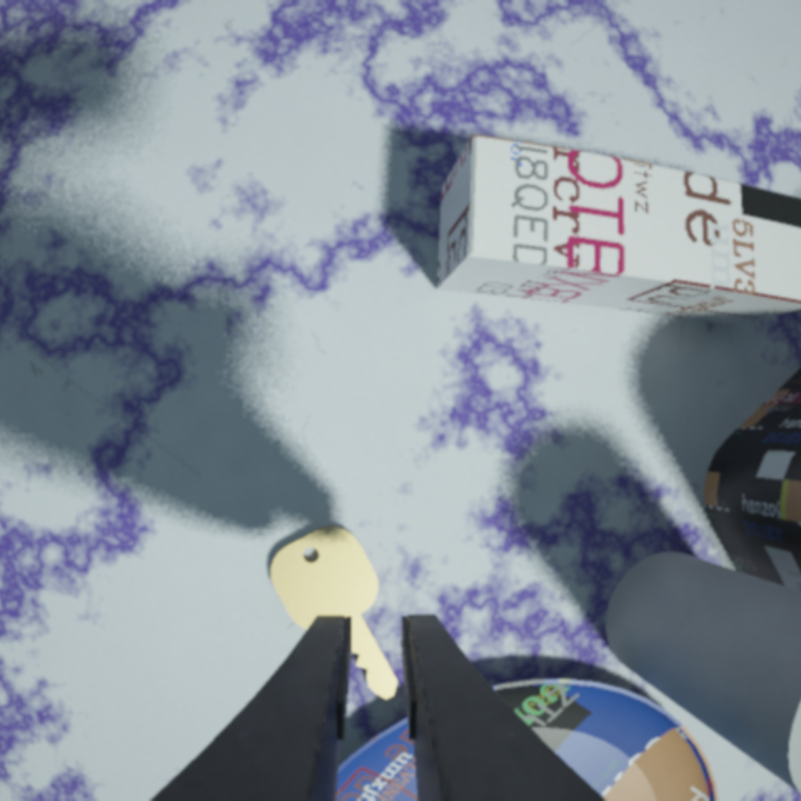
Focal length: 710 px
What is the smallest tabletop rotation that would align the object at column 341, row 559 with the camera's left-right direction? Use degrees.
63°.
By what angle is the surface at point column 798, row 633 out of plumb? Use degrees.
0°.
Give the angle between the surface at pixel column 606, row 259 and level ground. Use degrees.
1°.
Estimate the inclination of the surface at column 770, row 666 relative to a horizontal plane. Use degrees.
90°.
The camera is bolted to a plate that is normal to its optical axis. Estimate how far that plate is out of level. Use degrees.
8°.
